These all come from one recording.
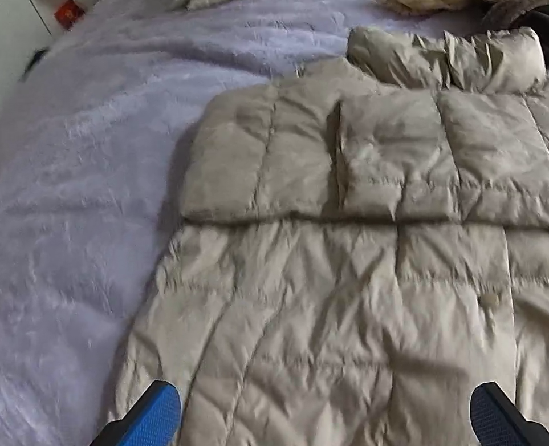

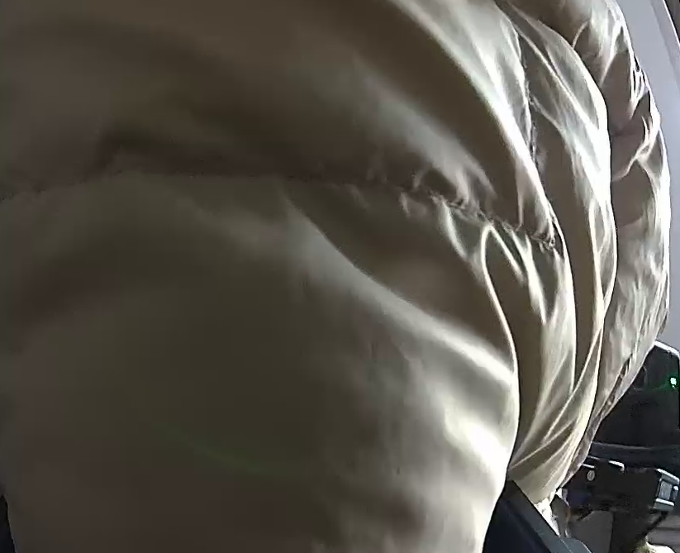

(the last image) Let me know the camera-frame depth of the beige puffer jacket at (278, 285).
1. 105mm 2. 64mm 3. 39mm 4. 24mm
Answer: 2.
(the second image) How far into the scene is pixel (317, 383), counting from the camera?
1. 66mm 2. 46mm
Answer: 1.
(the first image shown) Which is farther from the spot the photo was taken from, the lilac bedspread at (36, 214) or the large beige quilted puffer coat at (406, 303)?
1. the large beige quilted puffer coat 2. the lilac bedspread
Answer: 2.
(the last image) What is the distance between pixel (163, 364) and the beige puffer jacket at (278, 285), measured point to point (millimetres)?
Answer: 19mm
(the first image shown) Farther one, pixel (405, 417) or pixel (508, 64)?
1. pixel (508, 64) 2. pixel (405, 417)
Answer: 1.
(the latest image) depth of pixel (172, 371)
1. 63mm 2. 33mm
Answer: 1.
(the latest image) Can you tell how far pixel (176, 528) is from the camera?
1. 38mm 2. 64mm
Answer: 2.
